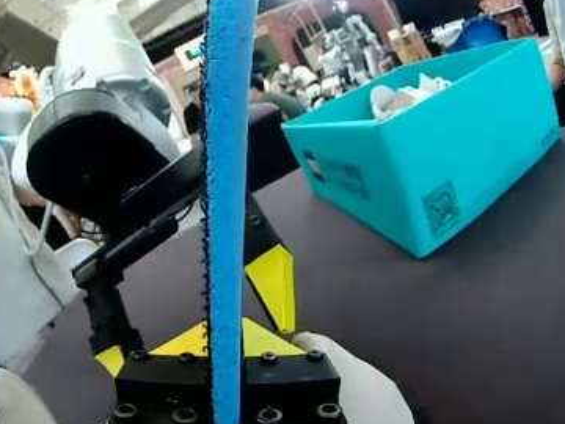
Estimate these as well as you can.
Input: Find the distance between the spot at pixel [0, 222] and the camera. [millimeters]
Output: 629mm or so.
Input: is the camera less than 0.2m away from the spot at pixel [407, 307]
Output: no
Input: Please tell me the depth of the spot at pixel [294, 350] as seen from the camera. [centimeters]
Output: Its depth is about 9.5cm.
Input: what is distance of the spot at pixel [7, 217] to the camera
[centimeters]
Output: Roughly 64.9cm from the viewpoint.
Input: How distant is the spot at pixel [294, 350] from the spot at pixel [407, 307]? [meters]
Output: Approximately 0.202m.
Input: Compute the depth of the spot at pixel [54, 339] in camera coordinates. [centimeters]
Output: That's 52.2cm.
